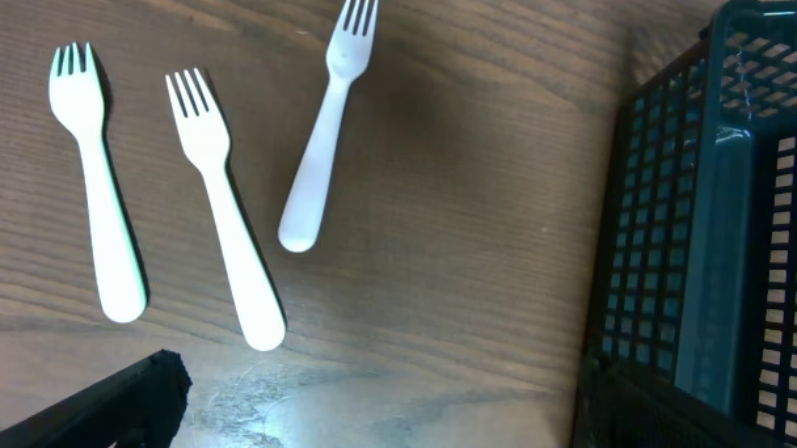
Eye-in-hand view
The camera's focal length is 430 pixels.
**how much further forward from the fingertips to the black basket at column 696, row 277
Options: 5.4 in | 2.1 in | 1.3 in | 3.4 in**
3.4 in

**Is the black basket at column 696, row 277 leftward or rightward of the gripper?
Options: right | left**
right

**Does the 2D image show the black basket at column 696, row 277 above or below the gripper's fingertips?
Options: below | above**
above

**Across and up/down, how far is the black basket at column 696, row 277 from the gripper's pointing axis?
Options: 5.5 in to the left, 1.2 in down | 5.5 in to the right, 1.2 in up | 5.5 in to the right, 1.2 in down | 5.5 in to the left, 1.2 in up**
5.5 in to the right, 1.2 in down

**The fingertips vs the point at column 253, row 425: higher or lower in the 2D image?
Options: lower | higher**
higher

